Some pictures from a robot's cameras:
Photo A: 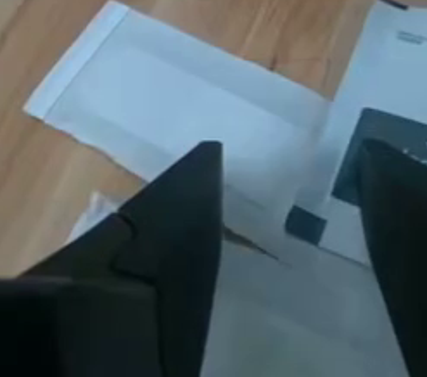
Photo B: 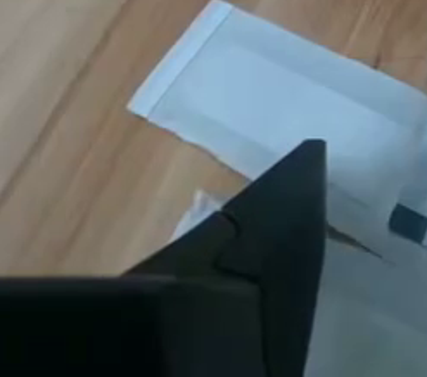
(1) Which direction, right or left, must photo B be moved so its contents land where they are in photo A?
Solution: left
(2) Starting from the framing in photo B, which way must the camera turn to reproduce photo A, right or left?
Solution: right
